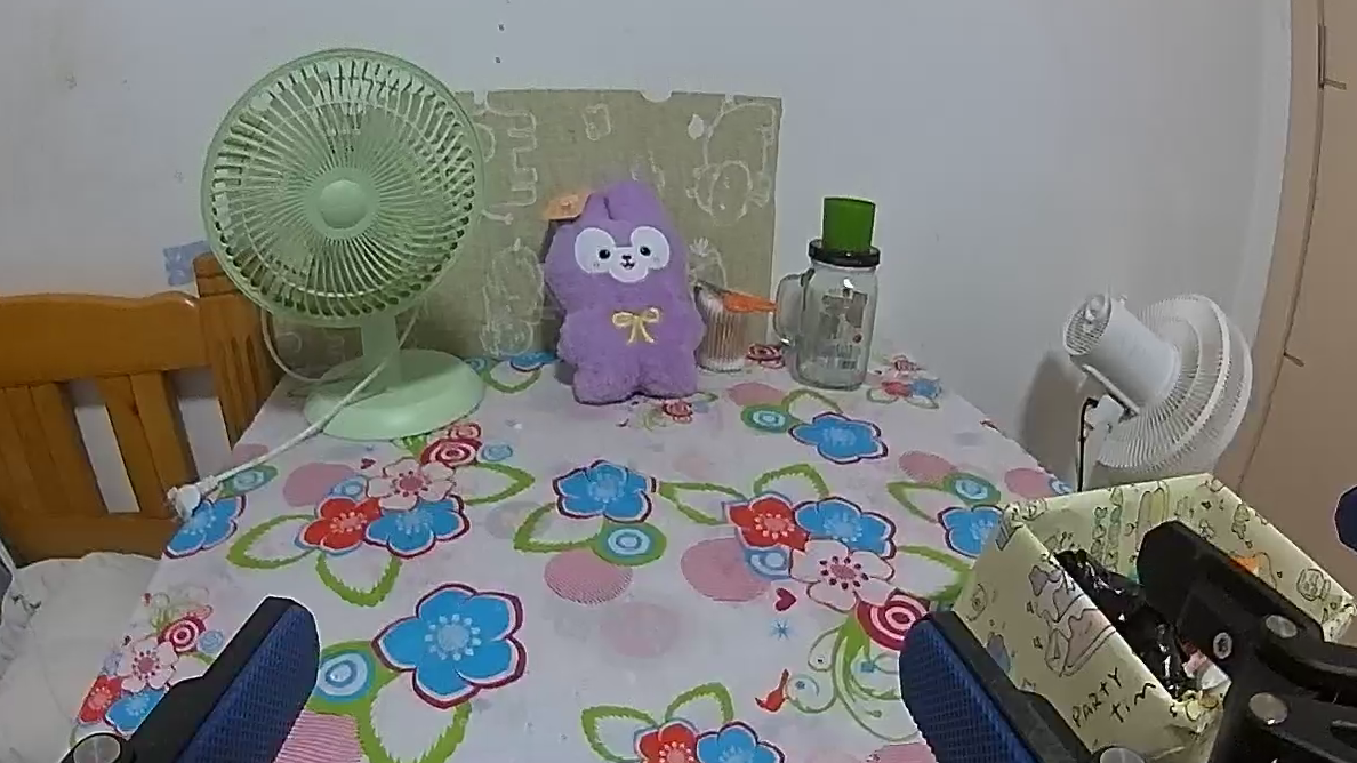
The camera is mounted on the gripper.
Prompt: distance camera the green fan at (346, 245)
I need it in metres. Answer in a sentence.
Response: From the viewpoint of this photo, the green fan at (346, 245) is 0.474 m away.

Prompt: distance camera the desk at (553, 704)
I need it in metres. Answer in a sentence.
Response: From the viewpoint of this photo, the desk at (553, 704) is 0.330 m away.

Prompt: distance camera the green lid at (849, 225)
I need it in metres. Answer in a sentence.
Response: From the viewpoint of this photo, the green lid at (849, 225) is 0.624 m away.

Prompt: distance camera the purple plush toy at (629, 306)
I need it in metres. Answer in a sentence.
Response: From the viewpoint of this photo, the purple plush toy at (629, 306) is 0.636 m away.

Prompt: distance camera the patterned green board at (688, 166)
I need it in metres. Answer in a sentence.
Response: From the viewpoint of this photo, the patterned green board at (688, 166) is 0.713 m away.

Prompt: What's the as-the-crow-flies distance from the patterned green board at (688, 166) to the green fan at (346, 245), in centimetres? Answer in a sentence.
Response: The distance from the patterned green board at (688, 166) to the green fan at (346, 245) is 38.9 cm.

